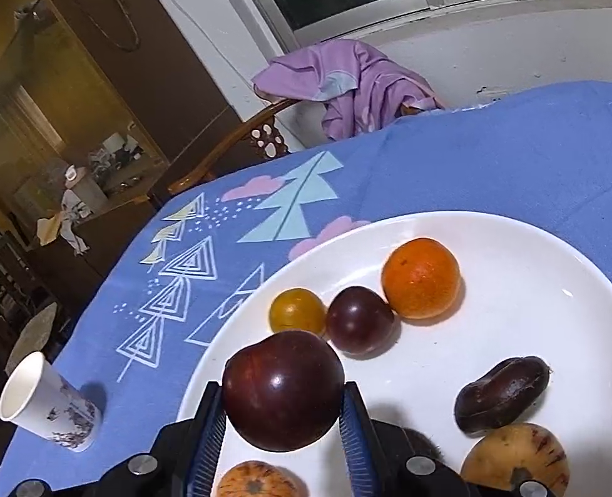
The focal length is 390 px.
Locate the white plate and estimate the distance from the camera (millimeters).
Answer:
[588,270], 162 millimeters

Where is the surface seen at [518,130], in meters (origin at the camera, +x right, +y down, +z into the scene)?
(0.205, -0.119, 0.321)

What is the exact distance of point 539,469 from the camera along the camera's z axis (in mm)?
107

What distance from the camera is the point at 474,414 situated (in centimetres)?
14.1

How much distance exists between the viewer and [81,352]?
0.402 meters

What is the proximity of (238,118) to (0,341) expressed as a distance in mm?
3065

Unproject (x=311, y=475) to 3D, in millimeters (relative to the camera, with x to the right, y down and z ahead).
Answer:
(5, 121, 181)

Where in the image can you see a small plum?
(360,321)

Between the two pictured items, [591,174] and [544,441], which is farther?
[591,174]

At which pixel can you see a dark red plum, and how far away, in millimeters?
[283,390], 107 millimeters

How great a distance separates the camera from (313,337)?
0.121 metres

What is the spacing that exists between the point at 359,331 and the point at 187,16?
1.353 m

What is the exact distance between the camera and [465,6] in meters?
0.964

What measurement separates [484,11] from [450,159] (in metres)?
0.978

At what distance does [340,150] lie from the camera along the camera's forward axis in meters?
0.444

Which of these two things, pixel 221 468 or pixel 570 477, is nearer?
pixel 570 477

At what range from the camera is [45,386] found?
0.252 meters

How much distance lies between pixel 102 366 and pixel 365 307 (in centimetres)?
30.9

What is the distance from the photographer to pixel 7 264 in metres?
1.495

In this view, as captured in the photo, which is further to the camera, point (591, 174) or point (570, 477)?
point (591, 174)
